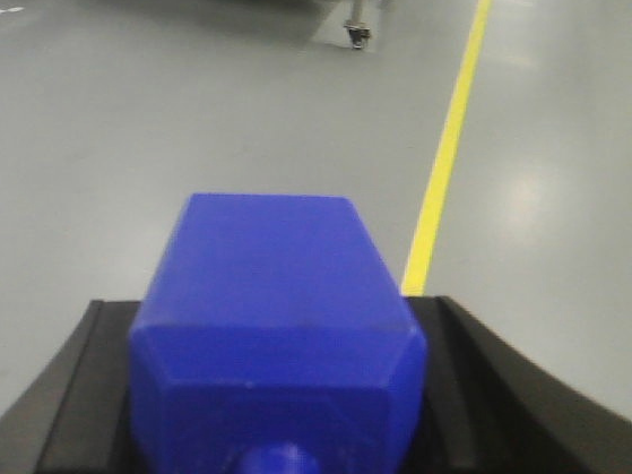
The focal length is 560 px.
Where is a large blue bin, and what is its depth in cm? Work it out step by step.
Location: (278, 343)
Endpoints: (130, 334), (422, 334)
Span in the image = 422 − 130 = 292 px
True span ≈ 4.2 cm
Depth = focal length × true span ÷ span in the image = 560 × 4.2 ÷ 292 = 8.1 cm
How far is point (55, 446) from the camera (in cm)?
7.3
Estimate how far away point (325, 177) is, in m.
1.250
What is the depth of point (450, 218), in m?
1.708
